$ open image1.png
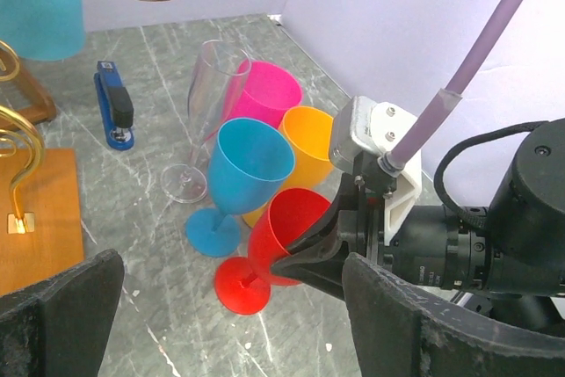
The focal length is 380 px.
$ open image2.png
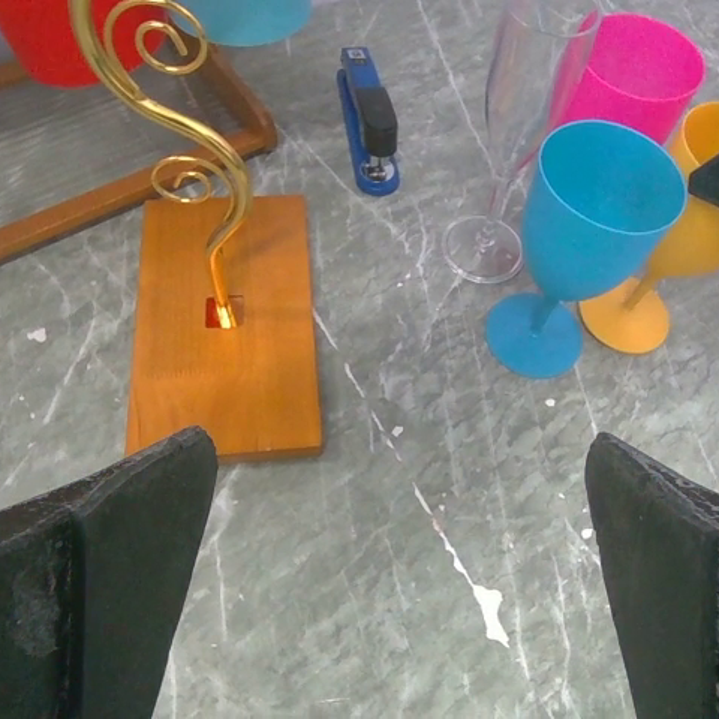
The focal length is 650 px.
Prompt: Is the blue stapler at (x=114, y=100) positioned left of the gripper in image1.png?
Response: Yes.

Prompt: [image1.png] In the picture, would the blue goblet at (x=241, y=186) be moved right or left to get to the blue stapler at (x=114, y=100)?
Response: Left.

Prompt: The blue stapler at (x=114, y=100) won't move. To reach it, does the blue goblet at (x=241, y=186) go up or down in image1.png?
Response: Up.

